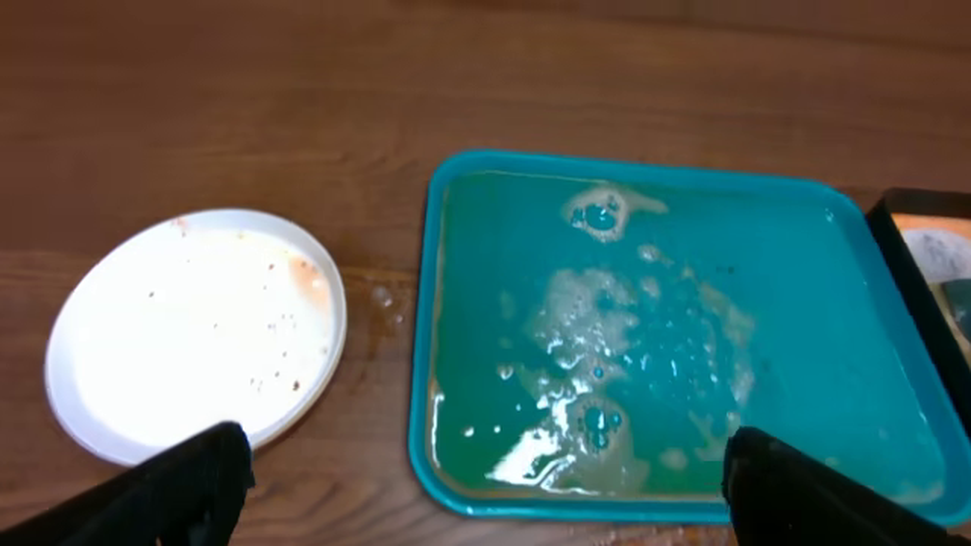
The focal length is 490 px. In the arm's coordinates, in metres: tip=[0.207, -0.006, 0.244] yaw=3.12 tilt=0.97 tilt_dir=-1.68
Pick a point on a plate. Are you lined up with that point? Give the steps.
Plate: pixel (190, 334)
Going straight down, the gripper lands at: (435, 519)
Gap right in the image: about -0.181 m
Gap up in the image: about 0.115 m
Image right, in the arm's axes = (cos(yaw), sin(yaw)) = (cos(3.12), sin(3.12)) = (-1.000, 0.022)
Image up, in the arm's axes = (-sin(yaw), cos(yaw)) = (-0.022, -1.000)
Move = gap right * image right + gap up * image up = -0.181 * (-1.000, 0.022) + 0.115 * (-0.022, -1.000) = (0.178, -0.119) m
Goal = tip + move = (0.207, -0.006) + (0.178, -0.119) = (0.385, -0.125) m
Distance to move = sqrt(0.178^2 + (-0.119)^2) = 0.214 m
Lined up (within 0.02 m)? 0.214 >= 0.02, so no
